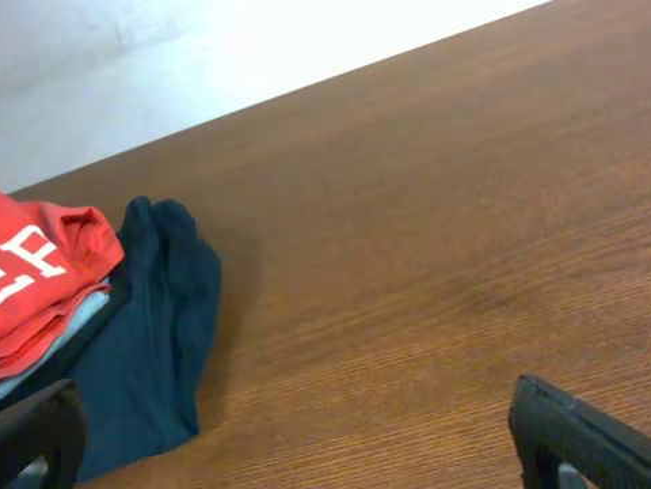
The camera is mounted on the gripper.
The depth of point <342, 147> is 45 centimetres.
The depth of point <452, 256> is 31 centimetres.
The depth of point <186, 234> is 36 centimetres.
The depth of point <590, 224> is 30 centimetres.
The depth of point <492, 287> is 28 centimetres.
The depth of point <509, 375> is 24 centimetres.
